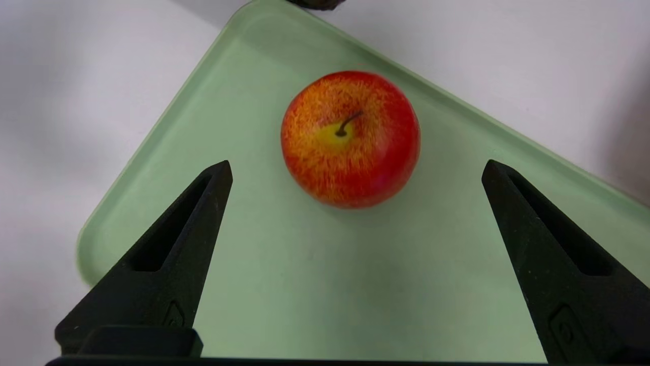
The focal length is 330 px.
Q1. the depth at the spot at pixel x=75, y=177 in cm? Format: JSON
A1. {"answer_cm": 28.7}

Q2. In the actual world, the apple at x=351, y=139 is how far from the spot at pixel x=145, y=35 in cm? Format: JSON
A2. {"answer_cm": 24.3}

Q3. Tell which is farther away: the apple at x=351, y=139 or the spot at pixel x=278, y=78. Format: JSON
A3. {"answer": "spot at pixel x=278, y=78"}

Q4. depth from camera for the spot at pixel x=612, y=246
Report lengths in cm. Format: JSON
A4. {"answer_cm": 19.4}

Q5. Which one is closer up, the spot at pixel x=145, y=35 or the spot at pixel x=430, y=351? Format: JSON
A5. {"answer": "spot at pixel x=430, y=351"}

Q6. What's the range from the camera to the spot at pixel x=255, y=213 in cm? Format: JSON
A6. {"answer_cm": 24.5}

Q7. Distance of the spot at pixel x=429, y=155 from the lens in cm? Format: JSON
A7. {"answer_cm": 22.4}

